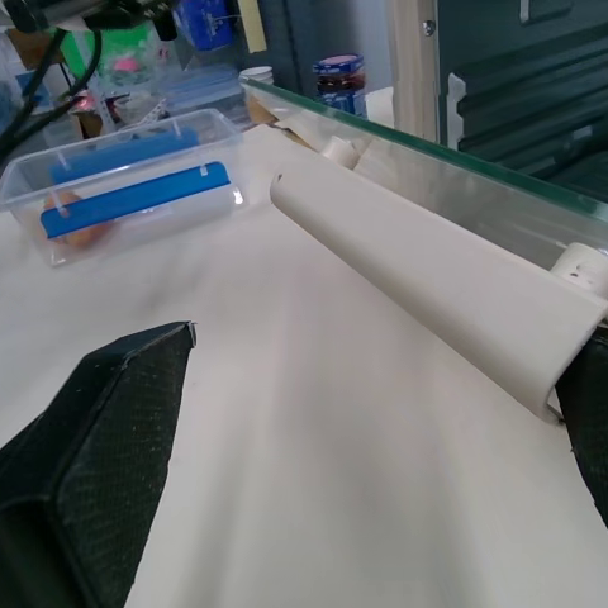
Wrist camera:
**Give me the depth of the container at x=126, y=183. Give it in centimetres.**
around 39.5 cm

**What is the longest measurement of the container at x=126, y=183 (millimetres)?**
around 180 mm

